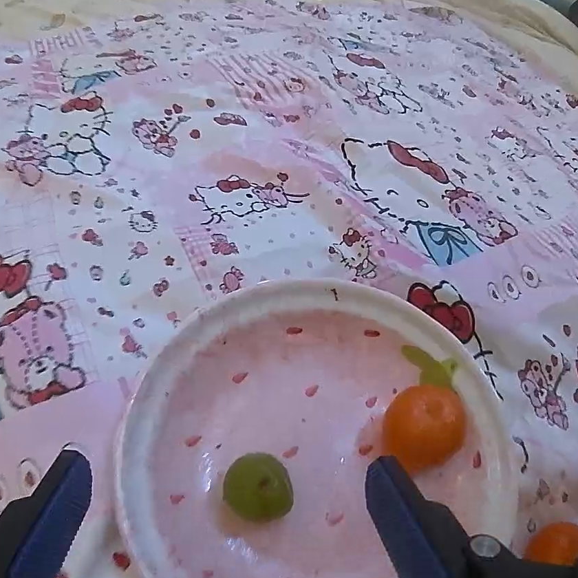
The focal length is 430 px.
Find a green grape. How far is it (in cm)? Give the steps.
Pixel: (257, 486)
Edges: (221, 499), (289, 478)
Size in the image = sqrt((289 - 221)^2 + (499 - 478)^2) = 71 px
Real size: about 3.1 cm
Distance = focal length * real size / size in the image = 430 * 3.1 / 71 = 18.8 cm
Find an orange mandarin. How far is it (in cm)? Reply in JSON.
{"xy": [423, 426], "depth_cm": 18.2}
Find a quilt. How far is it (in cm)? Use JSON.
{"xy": [155, 146], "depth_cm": 30.6}
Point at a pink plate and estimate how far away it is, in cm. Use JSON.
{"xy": [155, 387], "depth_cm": 19.4}
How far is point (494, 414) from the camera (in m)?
0.194
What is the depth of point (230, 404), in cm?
21.5
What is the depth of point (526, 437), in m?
0.201
